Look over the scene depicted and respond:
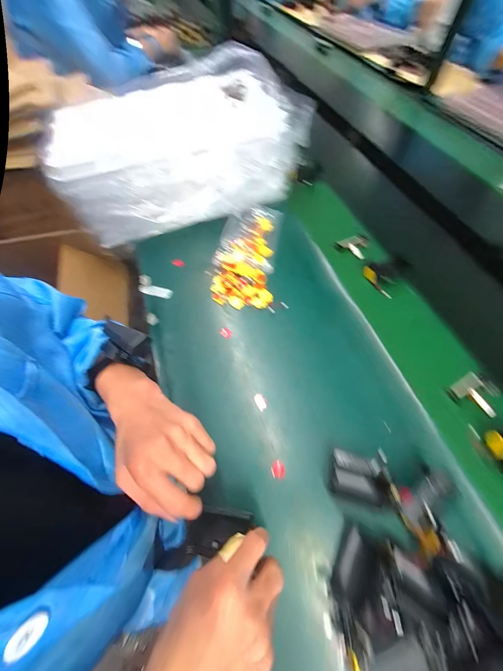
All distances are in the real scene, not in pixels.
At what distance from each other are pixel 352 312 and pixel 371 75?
3.903 feet

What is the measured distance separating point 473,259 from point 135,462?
68.5cm

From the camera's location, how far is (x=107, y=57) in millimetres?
897

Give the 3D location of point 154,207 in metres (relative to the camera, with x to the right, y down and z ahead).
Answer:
(-0.197, -0.259, 0.499)

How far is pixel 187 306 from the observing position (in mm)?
475

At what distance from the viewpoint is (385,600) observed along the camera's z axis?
9.56 inches

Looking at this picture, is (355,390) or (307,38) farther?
(307,38)

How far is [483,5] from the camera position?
0.84m

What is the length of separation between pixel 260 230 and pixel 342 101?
79.6 centimetres

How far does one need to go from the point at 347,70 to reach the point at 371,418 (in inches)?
56.43

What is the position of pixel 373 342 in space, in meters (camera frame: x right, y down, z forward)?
(0.197, 0.011, 0.397)

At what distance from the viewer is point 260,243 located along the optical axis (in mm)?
521

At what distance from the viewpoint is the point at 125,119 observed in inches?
20.72

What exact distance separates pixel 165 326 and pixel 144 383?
0.17 meters

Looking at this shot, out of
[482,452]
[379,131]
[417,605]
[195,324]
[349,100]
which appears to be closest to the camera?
[417,605]

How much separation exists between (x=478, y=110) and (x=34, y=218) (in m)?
1.34

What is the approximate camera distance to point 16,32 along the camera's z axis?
892mm

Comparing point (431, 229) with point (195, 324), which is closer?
point (195, 324)

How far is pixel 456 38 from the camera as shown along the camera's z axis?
38.48 inches

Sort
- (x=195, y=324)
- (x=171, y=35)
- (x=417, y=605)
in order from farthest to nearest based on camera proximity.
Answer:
(x=171, y=35)
(x=195, y=324)
(x=417, y=605)

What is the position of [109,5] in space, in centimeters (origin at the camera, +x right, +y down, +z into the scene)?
(-66.5, -154.8, 115.5)

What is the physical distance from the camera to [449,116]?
0.77 m
